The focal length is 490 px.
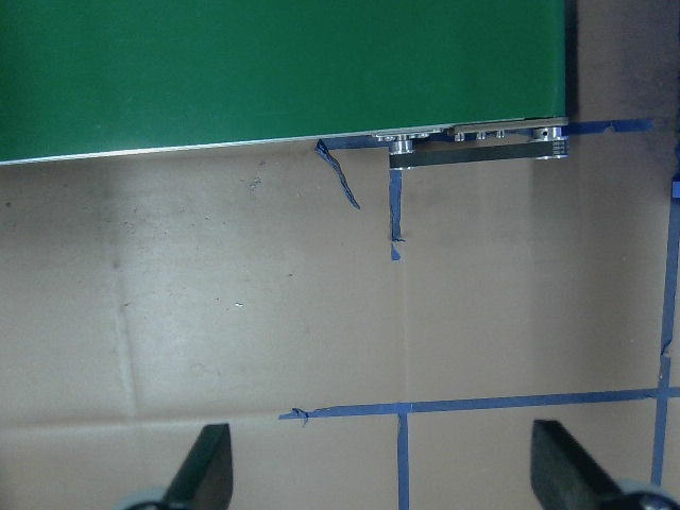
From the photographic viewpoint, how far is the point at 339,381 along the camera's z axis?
1.476 feet

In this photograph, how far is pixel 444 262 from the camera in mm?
430

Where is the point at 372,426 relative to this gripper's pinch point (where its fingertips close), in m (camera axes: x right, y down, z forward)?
(0.016, 0.101, 0.297)

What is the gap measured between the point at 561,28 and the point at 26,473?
591 millimetres

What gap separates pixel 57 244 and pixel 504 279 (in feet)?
1.279

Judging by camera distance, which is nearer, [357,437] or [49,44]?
[49,44]

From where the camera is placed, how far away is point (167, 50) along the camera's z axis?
13.08 inches

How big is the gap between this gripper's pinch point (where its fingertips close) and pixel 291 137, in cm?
23.4

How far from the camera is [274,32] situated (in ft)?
1.084

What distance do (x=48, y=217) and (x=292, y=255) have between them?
21.2 centimetres

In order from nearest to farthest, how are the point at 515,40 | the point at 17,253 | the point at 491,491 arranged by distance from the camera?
the point at 515,40, the point at 17,253, the point at 491,491

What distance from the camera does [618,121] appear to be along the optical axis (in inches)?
16.08

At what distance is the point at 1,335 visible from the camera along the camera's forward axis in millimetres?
443

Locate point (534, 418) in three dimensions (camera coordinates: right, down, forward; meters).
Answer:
(0.178, 0.150, 0.455)

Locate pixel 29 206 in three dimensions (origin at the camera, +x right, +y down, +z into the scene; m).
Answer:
(-0.268, -0.042, 0.422)

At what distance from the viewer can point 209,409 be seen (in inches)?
17.92

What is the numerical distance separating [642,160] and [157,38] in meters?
0.391

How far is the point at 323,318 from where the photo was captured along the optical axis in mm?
439

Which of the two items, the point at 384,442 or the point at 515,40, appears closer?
the point at 515,40

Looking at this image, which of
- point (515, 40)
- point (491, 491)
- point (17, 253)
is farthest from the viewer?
point (491, 491)

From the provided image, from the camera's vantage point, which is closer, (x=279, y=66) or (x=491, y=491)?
(x=279, y=66)

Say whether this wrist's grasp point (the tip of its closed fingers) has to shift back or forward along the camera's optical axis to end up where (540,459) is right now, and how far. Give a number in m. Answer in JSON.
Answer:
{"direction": "back", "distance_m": 0.021}

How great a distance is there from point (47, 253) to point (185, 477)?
0.387 m

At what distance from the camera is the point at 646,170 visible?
416mm

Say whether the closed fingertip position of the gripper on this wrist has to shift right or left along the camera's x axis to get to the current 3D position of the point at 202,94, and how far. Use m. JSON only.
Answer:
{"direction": "left", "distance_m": 0.107}

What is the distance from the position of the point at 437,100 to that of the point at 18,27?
287 millimetres

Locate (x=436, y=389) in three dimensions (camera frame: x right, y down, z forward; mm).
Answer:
(86, 123, 451)
